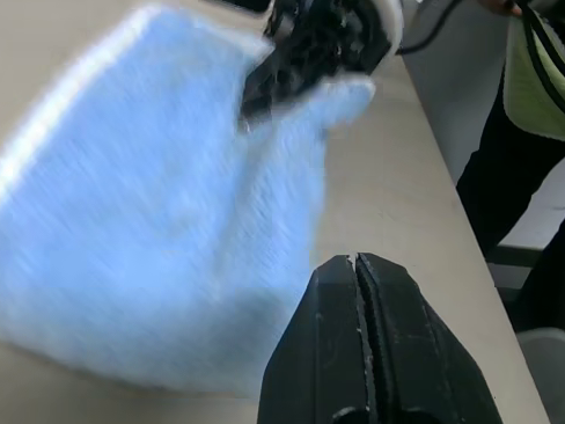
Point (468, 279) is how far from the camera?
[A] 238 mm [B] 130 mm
[A] 238 mm
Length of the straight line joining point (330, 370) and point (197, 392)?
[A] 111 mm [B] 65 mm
[A] 111 mm
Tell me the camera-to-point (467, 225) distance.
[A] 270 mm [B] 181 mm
[A] 270 mm
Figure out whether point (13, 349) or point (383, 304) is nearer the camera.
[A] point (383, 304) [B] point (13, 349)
[A] point (383, 304)
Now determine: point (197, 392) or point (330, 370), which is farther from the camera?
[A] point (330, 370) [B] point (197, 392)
[B] point (197, 392)
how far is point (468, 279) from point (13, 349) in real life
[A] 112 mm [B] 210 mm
[B] 210 mm
